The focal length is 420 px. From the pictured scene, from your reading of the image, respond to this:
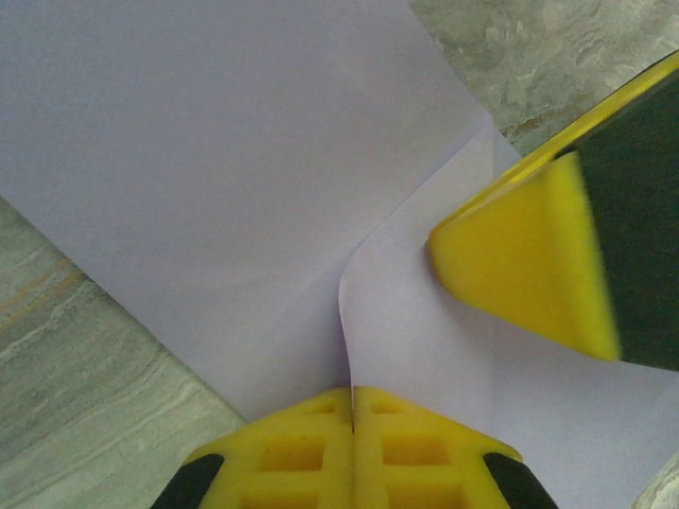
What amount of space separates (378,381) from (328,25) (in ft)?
0.28

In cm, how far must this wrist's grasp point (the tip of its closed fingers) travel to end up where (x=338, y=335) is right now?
1.7

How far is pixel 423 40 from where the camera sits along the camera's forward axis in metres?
0.11

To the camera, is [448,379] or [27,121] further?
[448,379]

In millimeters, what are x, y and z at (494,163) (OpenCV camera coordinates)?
(42, -26, 117)

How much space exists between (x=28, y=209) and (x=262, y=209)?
0.137ft

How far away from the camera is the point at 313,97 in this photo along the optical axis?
0.10m

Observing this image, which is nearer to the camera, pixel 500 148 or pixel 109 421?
pixel 109 421

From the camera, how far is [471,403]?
4.32 inches

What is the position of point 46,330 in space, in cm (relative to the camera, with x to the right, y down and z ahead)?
(-5.3, 1.3, 7.3)

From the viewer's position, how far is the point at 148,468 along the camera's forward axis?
0.08 meters

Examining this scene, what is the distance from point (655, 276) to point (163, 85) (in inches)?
3.66

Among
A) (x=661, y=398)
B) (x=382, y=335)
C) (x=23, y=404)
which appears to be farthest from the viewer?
(x=661, y=398)

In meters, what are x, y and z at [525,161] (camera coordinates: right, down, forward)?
(0.045, -0.023, 0.102)

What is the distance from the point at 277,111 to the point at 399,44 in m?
0.04

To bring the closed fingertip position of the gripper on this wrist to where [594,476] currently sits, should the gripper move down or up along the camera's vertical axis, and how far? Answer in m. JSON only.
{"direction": "down", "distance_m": 0.034}

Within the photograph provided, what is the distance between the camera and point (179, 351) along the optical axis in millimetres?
81

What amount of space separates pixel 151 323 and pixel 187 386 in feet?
0.05

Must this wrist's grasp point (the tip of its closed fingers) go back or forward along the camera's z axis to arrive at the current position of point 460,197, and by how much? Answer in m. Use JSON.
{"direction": "forward", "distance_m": 0.018}

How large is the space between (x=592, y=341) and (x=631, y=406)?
0.307 ft

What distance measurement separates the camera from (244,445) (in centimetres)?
6.6

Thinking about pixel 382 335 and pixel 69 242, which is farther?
pixel 382 335

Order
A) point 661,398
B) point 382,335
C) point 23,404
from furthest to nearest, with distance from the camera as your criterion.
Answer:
point 661,398, point 382,335, point 23,404

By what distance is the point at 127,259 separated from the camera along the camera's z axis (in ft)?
0.26

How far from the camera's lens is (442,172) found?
0.358 ft

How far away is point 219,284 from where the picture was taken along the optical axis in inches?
3.35

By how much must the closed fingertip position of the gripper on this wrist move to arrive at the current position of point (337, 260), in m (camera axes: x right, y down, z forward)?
(-0.003, -0.034, 0.003)
